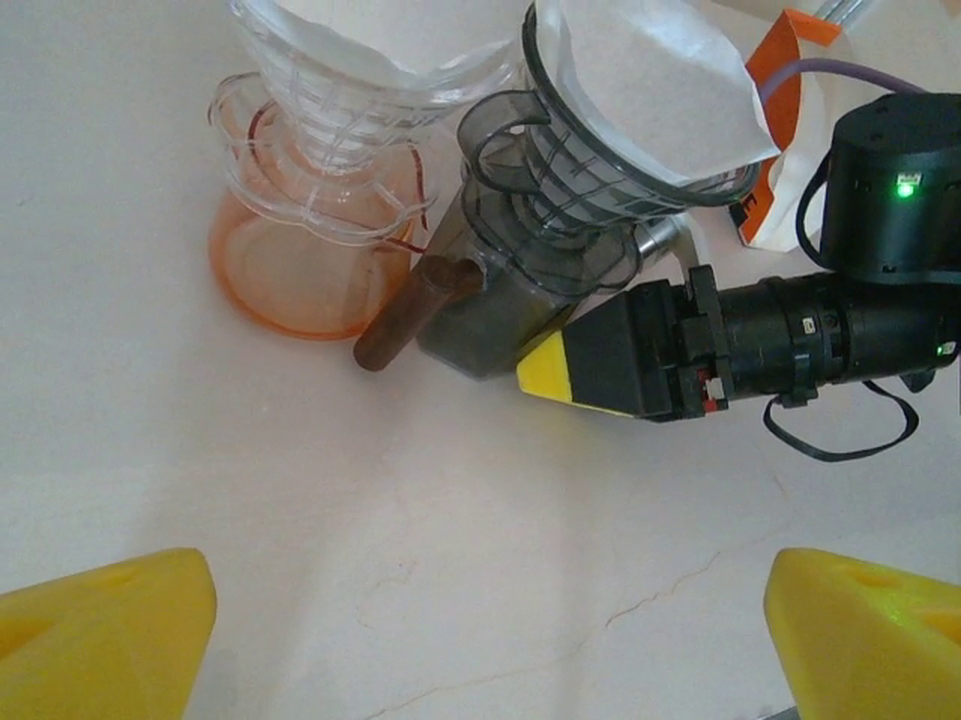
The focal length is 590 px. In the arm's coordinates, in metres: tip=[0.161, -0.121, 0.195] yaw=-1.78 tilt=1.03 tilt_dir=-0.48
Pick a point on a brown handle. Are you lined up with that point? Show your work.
Brown handle: pixel (439, 281)
Going straight down, the gripper lands at: (308, 653)
Error right in the picture: about 0.019 m
Error up in the picture: about 0.131 m
Picture right, in the arm's axes = (cos(yaw), sin(yaw)) = (cos(-1.78), sin(-1.78)) = (-0.208, -0.978)
Picture up, in the arm's axes = (-sin(yaw), cos(yaw)) = (0.978, -0.208)
Move = error right * picture right + error up * picture up = 0.019 * (-0.208, -0.978) + 0.131 * (0.978, -0.208) = (0.124, -0.046) m
Goal = tip + move = (0.161, -0.121) + (0.124, -0.046) = (0.285, -0.167) m
Distance to move = sqrt(0.124^2 + (-0.046)^2) = 0.132 m
Lined up (within 0.02 m)? 0.132 >= 0.02, so no
